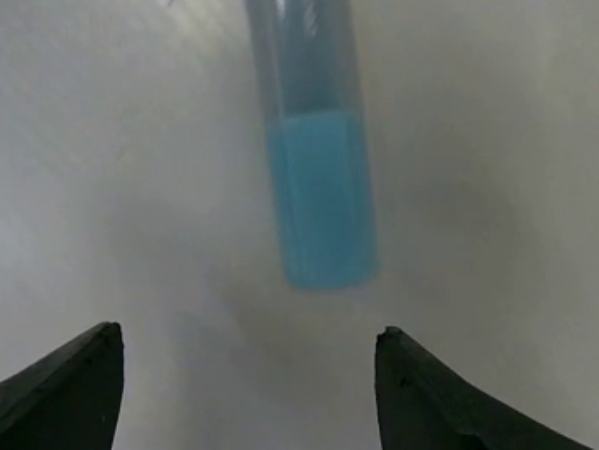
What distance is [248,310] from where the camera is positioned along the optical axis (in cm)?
18.5

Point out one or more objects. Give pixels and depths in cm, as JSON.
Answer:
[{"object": "light blue pen", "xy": [311, 107], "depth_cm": 15.9}]

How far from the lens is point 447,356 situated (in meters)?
0.19

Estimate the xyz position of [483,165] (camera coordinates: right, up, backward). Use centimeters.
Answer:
(4.8, 1.5, -17.8)

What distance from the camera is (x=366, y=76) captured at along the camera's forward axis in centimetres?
17.2

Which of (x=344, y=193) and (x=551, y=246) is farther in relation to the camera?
(x=551, y=246)

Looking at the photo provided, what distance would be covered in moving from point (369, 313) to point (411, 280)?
0.047ft

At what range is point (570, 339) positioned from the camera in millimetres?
191

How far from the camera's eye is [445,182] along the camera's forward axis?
0.18 meters

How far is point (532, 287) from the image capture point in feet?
0.61

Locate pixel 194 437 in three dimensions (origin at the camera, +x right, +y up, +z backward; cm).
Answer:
(-3.1, -6.2, -19.3)

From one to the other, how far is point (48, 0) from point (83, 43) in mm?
13

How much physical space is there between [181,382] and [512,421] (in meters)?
0.12

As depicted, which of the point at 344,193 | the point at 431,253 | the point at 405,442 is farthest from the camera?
the point at 431,253

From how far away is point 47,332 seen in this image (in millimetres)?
184

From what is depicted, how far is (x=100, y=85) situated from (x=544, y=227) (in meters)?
0.12

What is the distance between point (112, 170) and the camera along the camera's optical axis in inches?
6.87

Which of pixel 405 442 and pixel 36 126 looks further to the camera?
pixel 36 126
